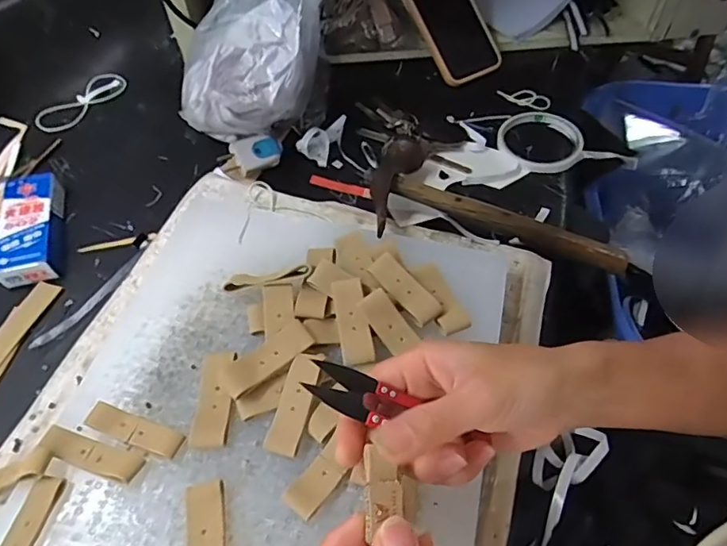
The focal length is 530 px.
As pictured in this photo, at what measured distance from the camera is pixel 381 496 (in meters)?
0.235

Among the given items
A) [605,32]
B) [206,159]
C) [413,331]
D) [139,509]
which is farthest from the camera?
[605,32]

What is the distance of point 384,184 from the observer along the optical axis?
44.0 centimetres

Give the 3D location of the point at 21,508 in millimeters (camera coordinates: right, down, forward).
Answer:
(-183, 127, 303)

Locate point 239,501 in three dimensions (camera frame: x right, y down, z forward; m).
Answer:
(-0.070, 0.130, 0.307)

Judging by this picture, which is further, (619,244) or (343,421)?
(619,244)

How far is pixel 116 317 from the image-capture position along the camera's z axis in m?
0.406

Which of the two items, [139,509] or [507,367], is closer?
[507,367]

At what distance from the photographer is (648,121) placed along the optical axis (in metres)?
0.704

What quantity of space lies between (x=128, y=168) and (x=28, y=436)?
11.00 inches

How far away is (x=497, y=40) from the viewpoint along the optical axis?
0.627m

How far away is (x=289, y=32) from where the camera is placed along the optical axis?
1.560 ft

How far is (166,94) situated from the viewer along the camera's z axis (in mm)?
601

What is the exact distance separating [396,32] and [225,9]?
18.5cm

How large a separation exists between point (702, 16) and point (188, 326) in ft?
2.275

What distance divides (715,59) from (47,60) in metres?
1.895

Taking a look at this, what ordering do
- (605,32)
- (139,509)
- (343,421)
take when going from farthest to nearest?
1. (605,32)
2. (139,509)
3. (343,421)

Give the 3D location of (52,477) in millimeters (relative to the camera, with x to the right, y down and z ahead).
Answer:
(-175, 115, 316)

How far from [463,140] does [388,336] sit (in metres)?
0.278

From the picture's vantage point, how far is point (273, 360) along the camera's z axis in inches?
13.54

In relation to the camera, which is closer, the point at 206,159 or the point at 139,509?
the point at 139,509

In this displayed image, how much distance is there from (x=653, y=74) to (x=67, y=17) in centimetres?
170.1

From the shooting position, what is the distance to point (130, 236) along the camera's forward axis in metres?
0.485
